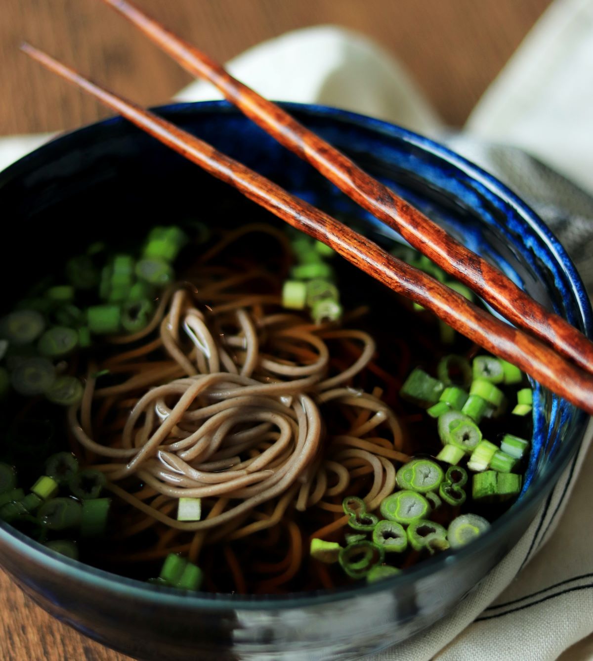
Give the true size of the sliced green onion at <404, 507> along its longest axis. Report lengths in metres. 0.012
Find the distance between the sliced green onion at <404, 507> and the camera. Report lengths in metres. 0.287
